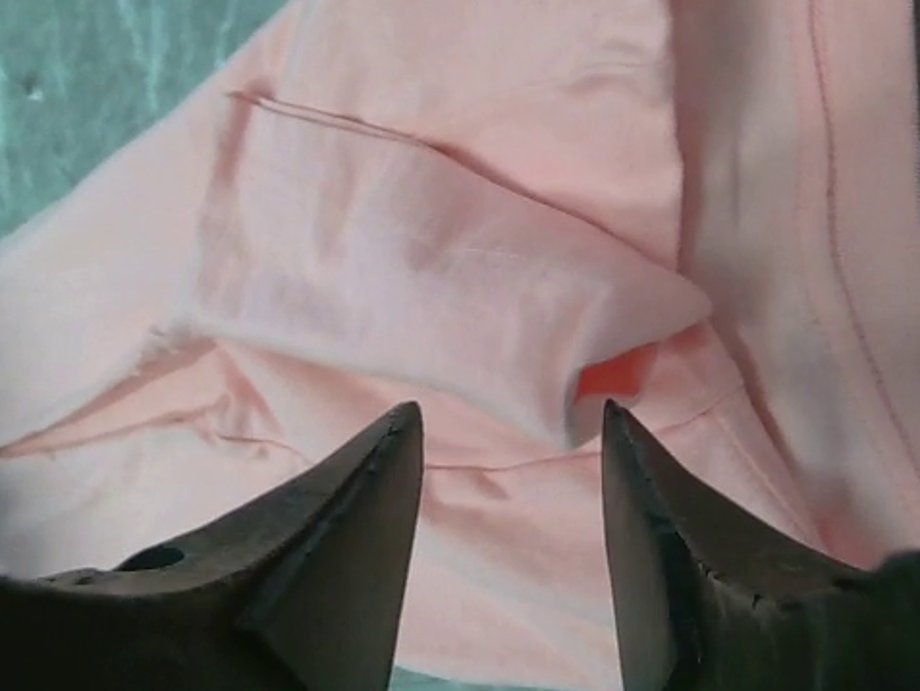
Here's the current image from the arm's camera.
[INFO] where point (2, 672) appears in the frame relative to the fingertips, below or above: below
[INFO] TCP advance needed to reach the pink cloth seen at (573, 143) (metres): 0.079
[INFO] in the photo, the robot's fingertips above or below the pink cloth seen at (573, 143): below
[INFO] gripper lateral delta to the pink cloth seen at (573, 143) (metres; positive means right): 0.014
